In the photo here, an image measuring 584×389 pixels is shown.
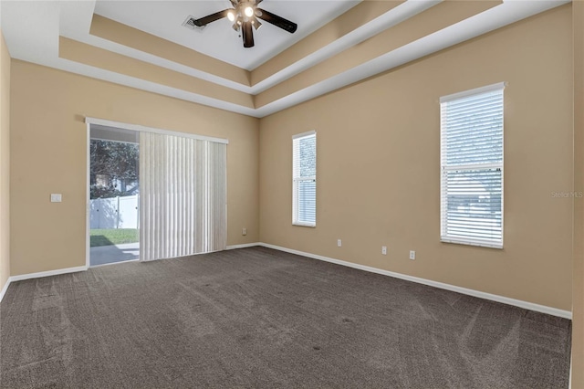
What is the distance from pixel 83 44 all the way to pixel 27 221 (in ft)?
8.60

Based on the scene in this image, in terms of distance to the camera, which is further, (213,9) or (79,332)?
(213,9)

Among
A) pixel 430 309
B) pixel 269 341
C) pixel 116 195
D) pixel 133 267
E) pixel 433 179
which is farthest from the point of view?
pixel 116 195

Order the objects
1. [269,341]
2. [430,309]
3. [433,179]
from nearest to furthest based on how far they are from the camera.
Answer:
[269,341], [430,309], [433,179]

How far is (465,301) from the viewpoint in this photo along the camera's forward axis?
9.95 ft

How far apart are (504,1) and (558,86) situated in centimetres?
99

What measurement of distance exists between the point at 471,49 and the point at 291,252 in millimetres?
4355

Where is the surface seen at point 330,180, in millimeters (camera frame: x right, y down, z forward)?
(699, -255, 4938)

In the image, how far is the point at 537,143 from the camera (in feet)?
9.25

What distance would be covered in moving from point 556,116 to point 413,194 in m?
1.61

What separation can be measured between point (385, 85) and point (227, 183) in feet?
12.2

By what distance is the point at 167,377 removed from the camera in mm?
1779

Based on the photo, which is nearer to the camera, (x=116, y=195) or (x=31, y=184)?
(x=31, y=184)

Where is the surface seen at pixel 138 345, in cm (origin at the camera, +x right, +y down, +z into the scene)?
(-121, 119, 215)

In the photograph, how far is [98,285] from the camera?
11.8 feet

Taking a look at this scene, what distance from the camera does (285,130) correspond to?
589 centimetres

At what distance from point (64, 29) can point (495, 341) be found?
5809 mm

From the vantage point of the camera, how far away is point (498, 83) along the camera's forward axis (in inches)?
120

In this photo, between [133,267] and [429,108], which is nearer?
[429,108]

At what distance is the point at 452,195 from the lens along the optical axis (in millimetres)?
3461

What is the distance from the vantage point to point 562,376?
1.79 metres

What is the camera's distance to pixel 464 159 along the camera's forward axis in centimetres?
334

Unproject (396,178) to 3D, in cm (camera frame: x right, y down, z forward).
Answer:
(151, -23, 396)
